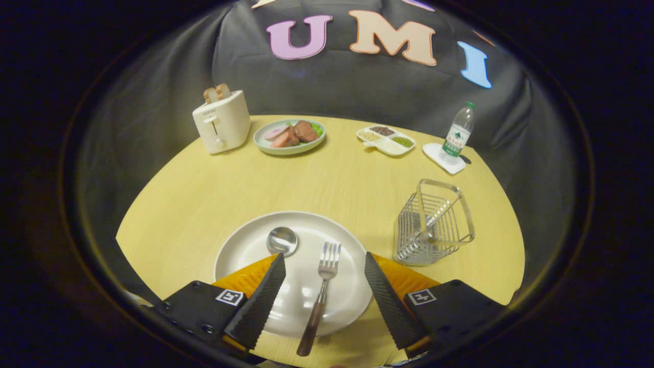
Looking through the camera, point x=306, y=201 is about 0.31 m away.
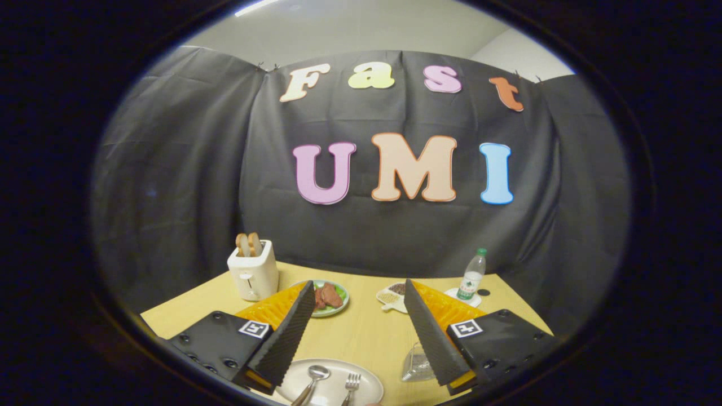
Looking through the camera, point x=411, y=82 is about 0.66 m away.
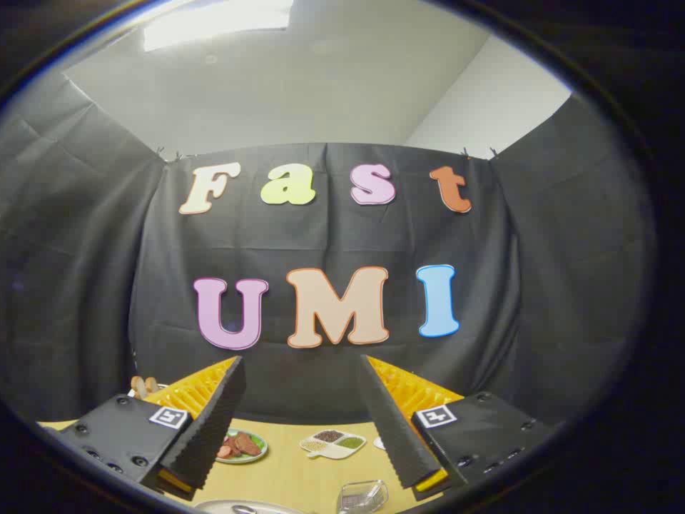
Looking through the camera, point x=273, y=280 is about 0.80 m away.
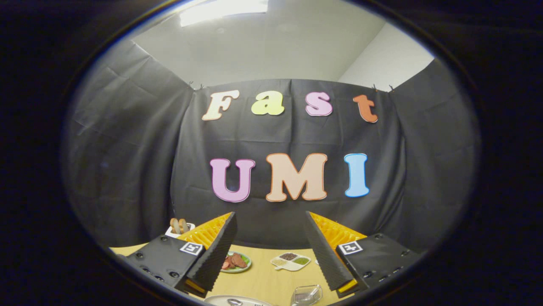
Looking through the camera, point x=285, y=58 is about 1.84 m away.
